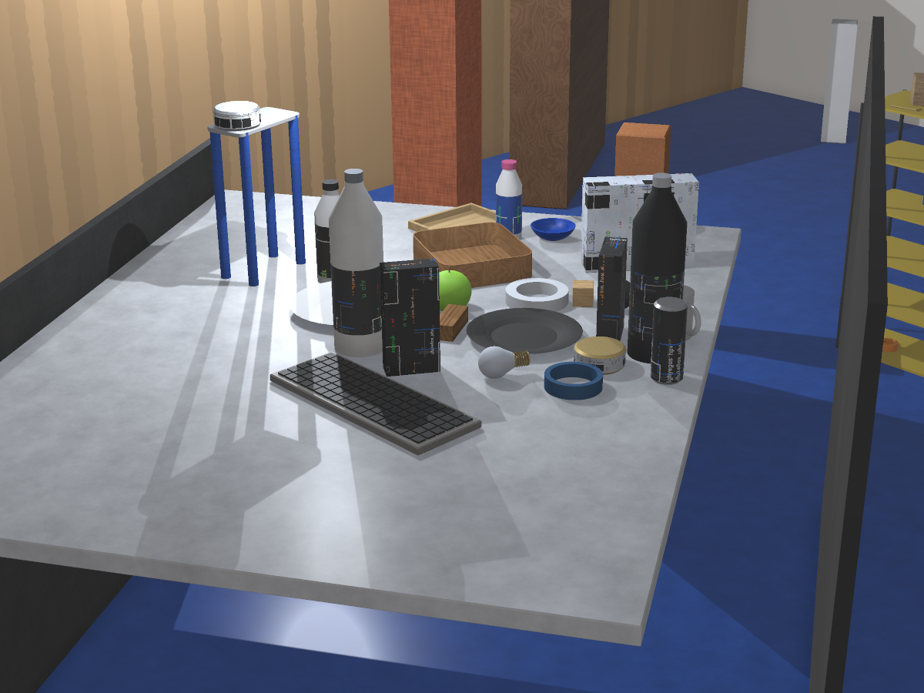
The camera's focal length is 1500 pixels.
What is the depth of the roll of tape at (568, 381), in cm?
235.3
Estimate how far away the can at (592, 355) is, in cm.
247.1
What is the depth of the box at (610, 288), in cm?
253.5
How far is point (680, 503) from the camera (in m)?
3.339
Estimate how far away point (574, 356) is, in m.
2.462
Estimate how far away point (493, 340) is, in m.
2.560
